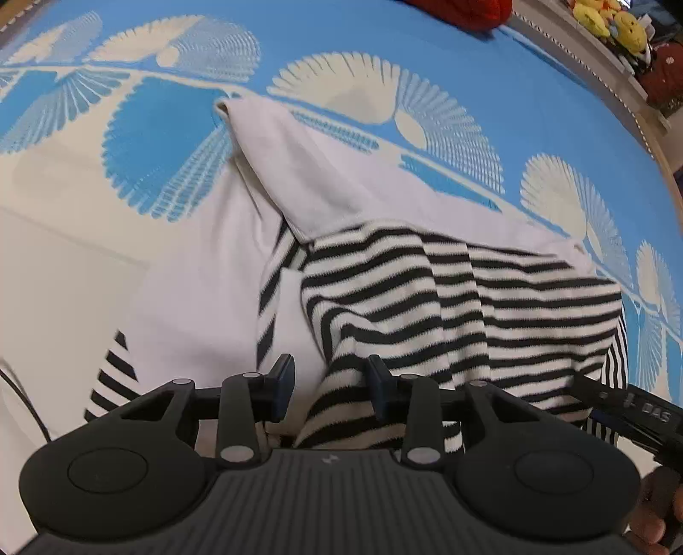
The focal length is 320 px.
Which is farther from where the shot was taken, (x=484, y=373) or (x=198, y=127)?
(x=198, y=127)

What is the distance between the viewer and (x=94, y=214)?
0.667ft

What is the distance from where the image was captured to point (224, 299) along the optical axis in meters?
0.207

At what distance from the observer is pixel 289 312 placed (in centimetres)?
20.0

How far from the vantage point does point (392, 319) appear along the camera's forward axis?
0.192 meters

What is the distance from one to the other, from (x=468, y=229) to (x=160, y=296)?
0.244 metres

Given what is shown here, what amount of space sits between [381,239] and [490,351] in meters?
0.112

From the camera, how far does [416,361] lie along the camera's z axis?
184 millimetres

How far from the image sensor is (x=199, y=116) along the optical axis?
9.92 inches

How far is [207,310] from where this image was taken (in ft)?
0.663

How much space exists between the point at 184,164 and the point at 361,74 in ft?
0.766

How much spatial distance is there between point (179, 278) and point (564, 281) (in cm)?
31.4

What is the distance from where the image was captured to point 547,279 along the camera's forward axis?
0.229 meters

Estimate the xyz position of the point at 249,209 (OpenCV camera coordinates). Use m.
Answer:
(-0.064, -0.058, 0.229)

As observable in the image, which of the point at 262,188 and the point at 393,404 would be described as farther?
the point at 262,188

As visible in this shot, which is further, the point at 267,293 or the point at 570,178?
the point at 570,178

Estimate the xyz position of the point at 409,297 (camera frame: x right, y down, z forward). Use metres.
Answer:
(0.047, 0.007, 0.194)

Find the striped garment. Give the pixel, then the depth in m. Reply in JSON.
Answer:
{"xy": [427, 299], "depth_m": 0.194}
